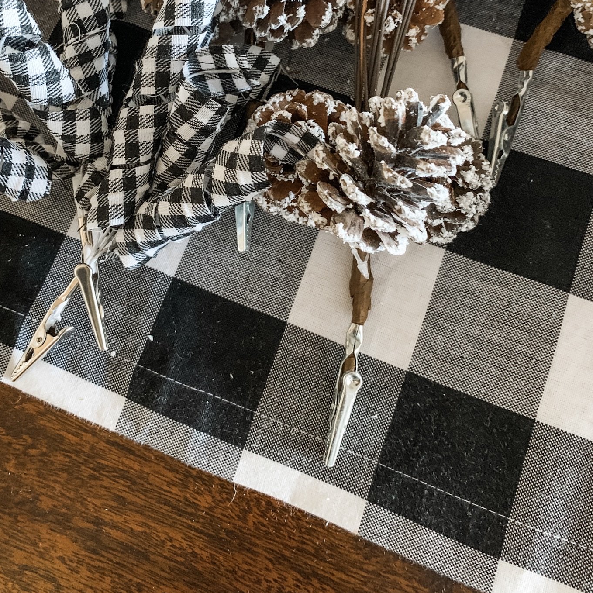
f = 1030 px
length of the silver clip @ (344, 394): 47mm.
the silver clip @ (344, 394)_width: 7mm.
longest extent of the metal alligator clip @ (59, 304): 55mm.
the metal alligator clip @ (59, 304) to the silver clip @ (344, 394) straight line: 99mm.
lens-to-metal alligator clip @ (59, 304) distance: 344mm.
